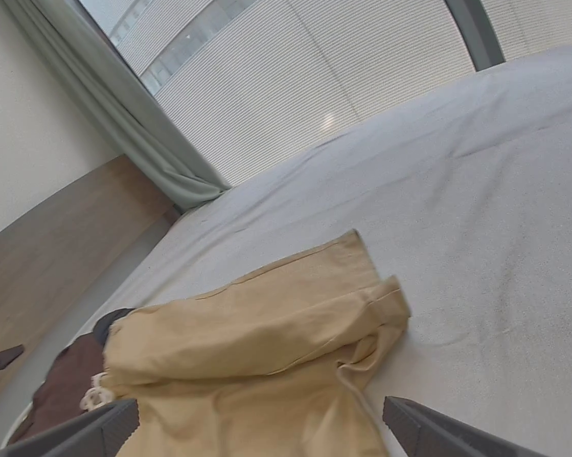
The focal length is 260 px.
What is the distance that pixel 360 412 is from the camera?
0.463ft

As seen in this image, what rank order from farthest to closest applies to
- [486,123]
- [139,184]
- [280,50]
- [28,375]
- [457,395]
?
[139,184] → [280,50] → [28,375] → [486,123] → [457,395]

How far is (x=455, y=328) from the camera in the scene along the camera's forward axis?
6.72 inches

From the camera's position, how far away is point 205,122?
3.989ft

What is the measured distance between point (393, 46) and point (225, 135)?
32.21 inches

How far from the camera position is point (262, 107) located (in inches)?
45.12

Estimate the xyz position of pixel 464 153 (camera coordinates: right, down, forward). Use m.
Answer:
(0.275, -0.121, 0.369)

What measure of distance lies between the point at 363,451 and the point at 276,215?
49.1 cm

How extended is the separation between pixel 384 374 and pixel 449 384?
4.8 cm

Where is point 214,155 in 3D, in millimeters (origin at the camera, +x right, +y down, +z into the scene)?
(-349, -367, 1284)

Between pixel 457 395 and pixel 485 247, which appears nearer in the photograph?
pixel 457 395

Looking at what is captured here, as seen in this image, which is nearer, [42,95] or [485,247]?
[485,247]

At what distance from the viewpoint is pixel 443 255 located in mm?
237

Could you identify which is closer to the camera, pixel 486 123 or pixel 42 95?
pixel 486 123

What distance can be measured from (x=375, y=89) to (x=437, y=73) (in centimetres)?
26.1

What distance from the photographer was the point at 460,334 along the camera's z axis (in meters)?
0.164

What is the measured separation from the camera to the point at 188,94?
45.70 inches

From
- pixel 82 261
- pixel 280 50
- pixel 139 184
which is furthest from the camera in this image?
pixel 139 184

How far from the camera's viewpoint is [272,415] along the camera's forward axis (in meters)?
0.180

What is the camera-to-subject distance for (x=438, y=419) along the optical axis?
0.061 meters

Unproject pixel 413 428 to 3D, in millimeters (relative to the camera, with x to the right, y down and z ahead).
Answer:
(42, 61, 65)

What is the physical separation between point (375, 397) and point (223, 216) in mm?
718

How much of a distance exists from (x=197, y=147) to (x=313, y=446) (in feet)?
4.429
